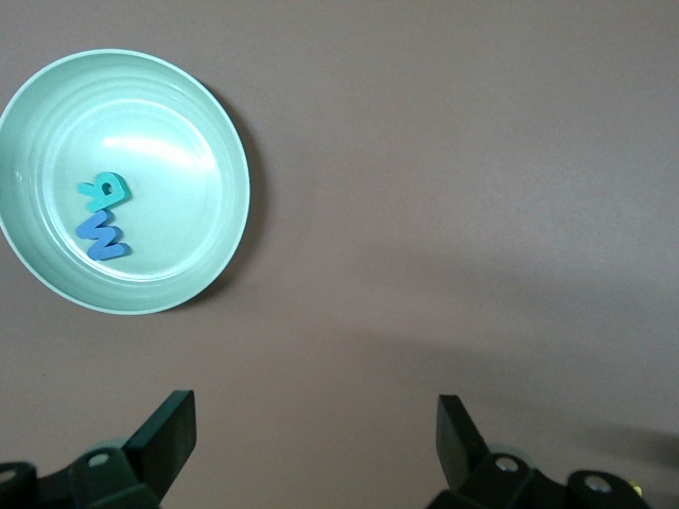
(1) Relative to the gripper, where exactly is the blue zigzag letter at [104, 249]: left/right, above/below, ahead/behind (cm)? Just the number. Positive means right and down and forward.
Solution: -18, -5, 17
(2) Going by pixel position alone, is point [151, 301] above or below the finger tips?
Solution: above
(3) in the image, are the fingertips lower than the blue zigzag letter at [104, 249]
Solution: yes
